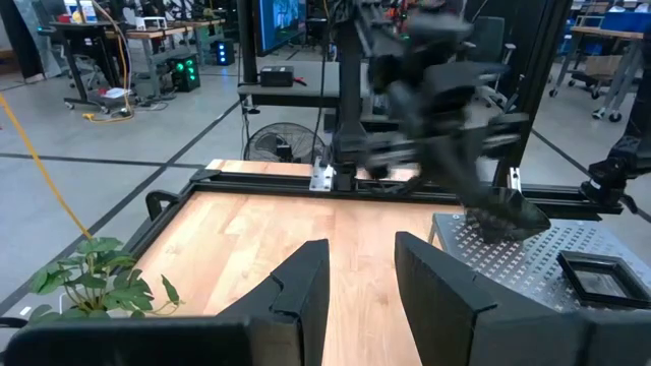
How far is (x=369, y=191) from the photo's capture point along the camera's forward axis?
0.798 meters

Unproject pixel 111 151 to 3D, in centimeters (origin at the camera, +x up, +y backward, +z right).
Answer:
(31.4, -294.0, -195.5)

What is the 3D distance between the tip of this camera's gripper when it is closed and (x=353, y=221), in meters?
0.615

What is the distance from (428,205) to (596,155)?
312.3 cm

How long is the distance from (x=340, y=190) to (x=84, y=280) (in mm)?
532

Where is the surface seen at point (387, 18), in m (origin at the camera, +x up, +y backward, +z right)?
(0.277, -0.540, 0.097)

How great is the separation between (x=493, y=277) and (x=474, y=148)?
0.144 meters

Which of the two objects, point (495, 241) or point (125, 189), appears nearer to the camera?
point (495, 241)

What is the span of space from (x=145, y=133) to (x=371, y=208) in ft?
10.870

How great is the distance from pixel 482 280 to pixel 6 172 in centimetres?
367.5

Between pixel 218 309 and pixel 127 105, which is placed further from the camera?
pixel 127 105

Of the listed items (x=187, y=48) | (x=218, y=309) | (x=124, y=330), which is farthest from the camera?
(x=187, y=48)

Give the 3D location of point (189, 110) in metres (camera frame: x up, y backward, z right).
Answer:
(0.954, -4.083, -1.728)

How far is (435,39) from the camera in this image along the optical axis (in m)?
0.361

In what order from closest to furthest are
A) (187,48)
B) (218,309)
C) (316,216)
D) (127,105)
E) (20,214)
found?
1. (218,309)
2. (316,216)
3. (20,214)
4. (127,105)
5. (187,48)

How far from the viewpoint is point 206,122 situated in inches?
145.23

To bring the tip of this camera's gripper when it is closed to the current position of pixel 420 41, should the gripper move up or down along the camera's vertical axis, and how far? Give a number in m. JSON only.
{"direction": "up", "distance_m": 0.183}

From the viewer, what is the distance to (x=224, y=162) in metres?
0.948

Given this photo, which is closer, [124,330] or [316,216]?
[124,330]

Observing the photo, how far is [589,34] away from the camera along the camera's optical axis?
13.683ft

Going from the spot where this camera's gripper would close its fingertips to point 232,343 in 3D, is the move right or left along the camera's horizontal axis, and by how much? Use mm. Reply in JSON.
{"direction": "left", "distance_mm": 21}

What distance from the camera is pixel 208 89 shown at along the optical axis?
193.29 inches

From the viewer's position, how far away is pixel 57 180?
250.8 cm

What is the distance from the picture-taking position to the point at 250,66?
1111 mm

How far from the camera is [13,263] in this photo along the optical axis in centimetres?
175.2

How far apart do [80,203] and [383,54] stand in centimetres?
254.6

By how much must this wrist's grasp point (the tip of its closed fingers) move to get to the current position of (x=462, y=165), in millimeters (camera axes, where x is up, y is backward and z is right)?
(41, -223, 125)
